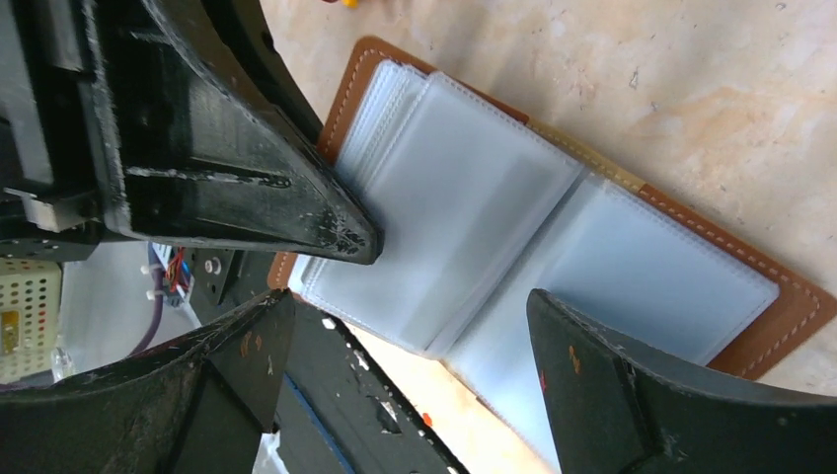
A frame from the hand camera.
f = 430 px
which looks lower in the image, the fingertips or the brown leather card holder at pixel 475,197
In the image, the fingertips appear lower than the brown leather card holder at pixel 475,197.
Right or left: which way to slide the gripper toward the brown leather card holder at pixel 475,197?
right
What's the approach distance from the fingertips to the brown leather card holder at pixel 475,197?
18 millimeters ahead.
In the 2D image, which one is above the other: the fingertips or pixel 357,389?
The fingertips appear above pixel 357,389 in the 2D image.
